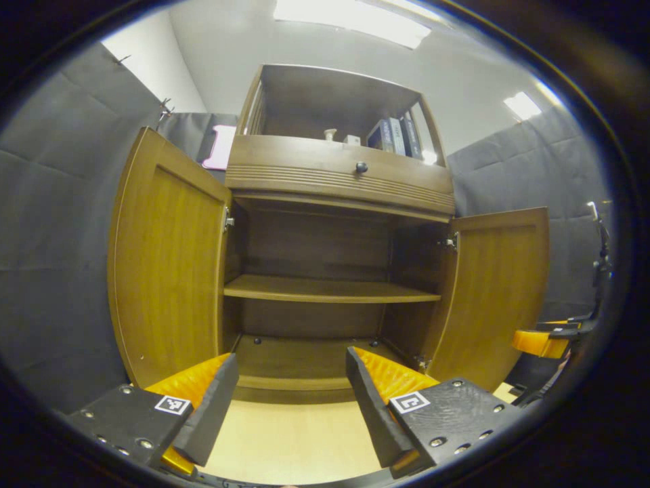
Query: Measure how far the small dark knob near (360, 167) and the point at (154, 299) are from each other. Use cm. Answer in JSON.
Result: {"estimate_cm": 47.5}
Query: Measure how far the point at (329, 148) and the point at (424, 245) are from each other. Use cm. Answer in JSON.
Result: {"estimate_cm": 44.1}
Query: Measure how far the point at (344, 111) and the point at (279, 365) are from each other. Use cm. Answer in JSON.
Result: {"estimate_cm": 111.4}
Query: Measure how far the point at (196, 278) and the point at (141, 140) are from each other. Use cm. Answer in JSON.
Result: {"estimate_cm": 25.9}
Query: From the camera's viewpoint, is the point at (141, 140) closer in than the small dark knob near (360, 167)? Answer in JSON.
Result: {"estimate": true}
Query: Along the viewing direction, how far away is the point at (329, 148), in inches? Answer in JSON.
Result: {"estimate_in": 18.4}
